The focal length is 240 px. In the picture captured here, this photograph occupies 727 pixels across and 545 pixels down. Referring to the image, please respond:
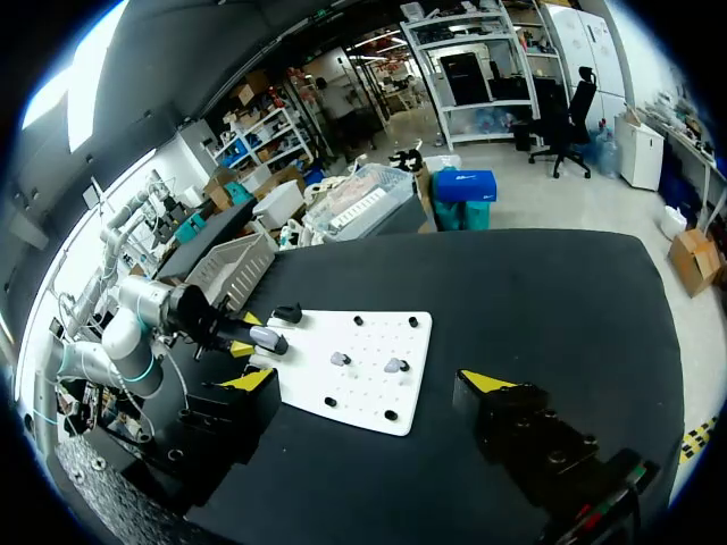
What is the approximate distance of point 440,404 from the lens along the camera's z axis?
0.750 feet

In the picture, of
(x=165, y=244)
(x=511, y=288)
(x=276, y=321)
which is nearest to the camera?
(x=511, y=288)

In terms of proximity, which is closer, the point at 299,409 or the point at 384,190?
the point at 299,409

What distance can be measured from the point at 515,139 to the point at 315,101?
2856mm

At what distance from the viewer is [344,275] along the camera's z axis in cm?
43.8

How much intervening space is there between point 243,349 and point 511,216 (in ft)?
5.762

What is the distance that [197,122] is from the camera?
320.0 cm

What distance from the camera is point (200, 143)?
3.433m

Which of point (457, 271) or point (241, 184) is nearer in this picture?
point (457, 271)

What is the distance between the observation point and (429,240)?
41.0 centimetres

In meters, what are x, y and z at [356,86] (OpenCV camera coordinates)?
(-0.274, -4.502, 4.054)

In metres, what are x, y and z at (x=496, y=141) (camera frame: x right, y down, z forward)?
(1.648, -1.845, 2.339)

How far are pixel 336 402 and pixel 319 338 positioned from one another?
108 mm

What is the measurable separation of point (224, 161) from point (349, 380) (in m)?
5.164

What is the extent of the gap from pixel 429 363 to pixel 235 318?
1.044 feet

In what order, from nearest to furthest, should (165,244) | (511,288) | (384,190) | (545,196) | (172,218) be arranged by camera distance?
(511,288) → (384,190) → (172,218) → (545,196) → (165,244)

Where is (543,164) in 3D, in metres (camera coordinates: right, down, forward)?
(1.756, -1.216, 1.695)

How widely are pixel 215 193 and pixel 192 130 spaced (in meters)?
2.346

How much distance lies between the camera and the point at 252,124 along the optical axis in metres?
2.878

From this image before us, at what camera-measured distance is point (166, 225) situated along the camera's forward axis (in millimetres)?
1532

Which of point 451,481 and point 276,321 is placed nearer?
point 451,481

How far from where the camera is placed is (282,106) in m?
2.513

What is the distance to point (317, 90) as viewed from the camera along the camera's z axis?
2790 mm
